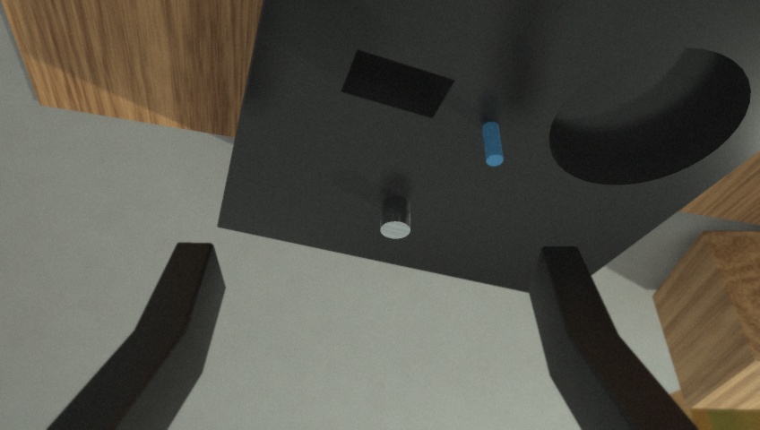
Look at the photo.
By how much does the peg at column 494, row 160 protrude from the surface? 11mm
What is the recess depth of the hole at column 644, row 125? 11mm
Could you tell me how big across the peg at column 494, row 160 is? 4mm
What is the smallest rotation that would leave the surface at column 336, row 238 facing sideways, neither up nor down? 90°
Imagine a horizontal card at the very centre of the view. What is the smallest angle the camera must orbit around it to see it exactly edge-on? 37°
